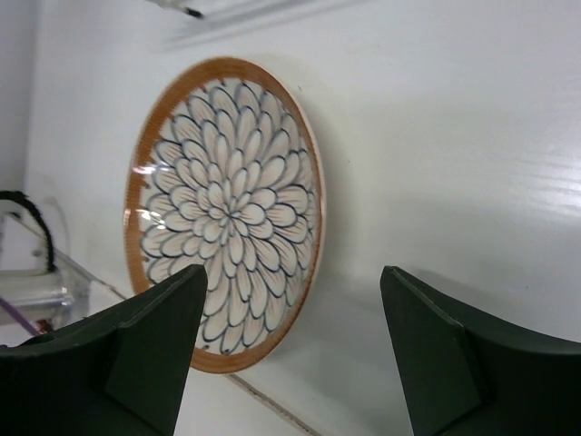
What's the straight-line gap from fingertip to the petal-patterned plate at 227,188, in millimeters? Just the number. 125
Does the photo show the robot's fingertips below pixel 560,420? no
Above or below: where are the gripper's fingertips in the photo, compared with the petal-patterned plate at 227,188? below
